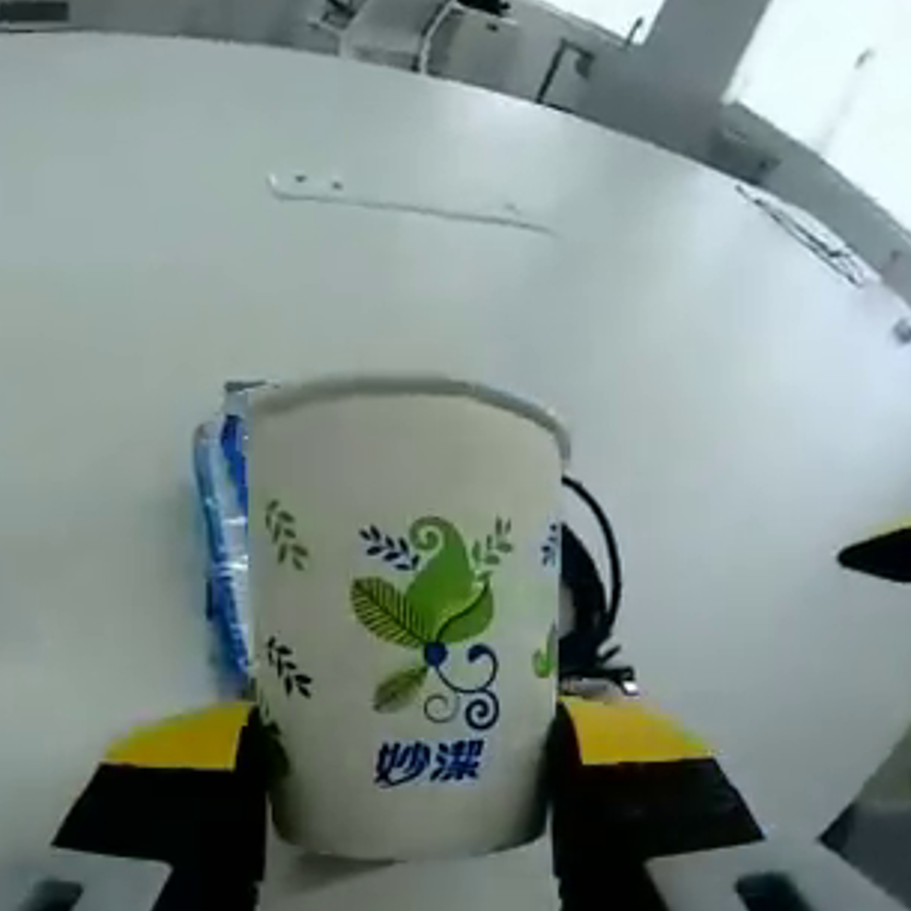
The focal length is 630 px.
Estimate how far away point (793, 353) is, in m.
0.654
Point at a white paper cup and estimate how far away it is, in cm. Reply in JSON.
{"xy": [407, 491], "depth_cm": 9.9}
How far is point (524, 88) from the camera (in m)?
3.209
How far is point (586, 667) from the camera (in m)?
0.250
